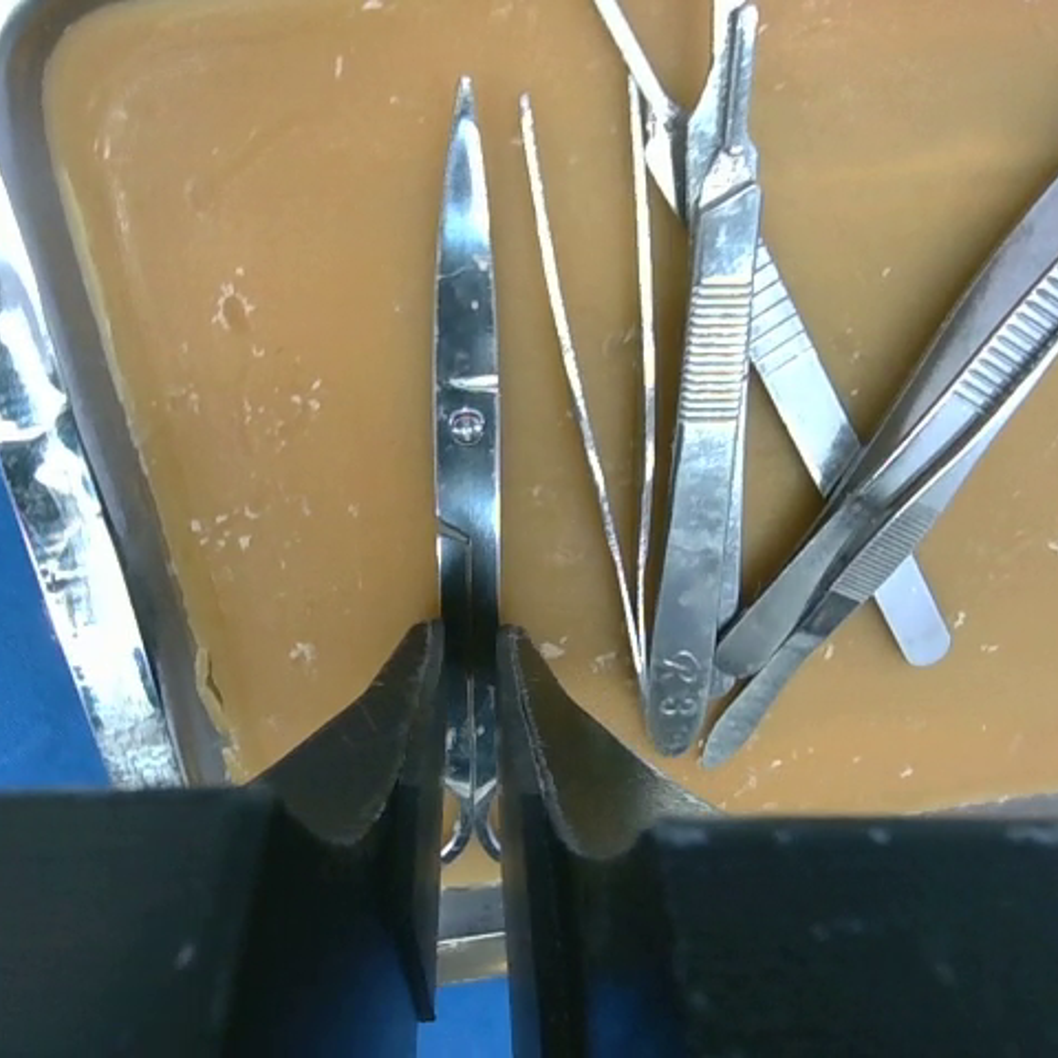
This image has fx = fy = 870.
The longest visible dimension of the thin silver instrument at [463, 340] is 126 millimetres.
The thin silver tweezer at [884, 516] sits 139 millimetres from the camera.
The distance between the lens and the thin silver instrument at [463, 340] is 124 millimetres.
